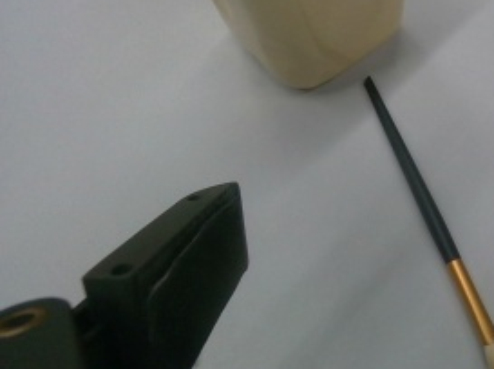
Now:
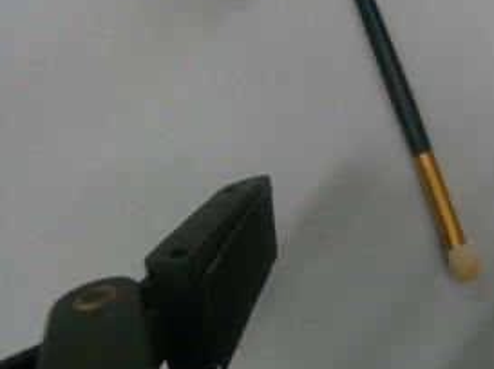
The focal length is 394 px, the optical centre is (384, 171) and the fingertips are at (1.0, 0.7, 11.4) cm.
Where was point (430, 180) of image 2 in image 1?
[461, 282]
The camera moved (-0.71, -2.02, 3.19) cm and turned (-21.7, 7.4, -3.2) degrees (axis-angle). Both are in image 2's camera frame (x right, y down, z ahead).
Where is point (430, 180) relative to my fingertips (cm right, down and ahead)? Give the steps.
Match in image 1: (461, 282)
Lens distortion: small
Corrected for the turn = (461, 282) rotated by (21.7, -7.4, 3.2) degrees = (405, 132)
Disparity in y = 132 − 180 = -48 px
Pixels from centre = 132 − 171 = -39 px
Depth = (focal length × move down − pixels from centre × move ahead) ÷ disparity = (394 × (-2.02) − (-39) × 3.19) ÷ (-48) = (-795.88 − (-124.41)) ÷ (-48) = -671.47 ÷ (-48) = 14.0 cm
Right of the camera = (x − centre x) × depth ÷ focal length = (430 − 384) × 14.0 ÷ 394 = 1.6 cm
Down from the camera = (y − centre y) × depth ÷ focal length = (180 − 171) × 14.0 ÷ 394 = 0.3 cm
From the fingertips = (right, down, depth) − fingertips = (1.6, 0.3, 14.0) − (1.0, 0.7, 11.4) = (0.6, -0.4, 2.6) cm
Is that point where the fingertips would close? no
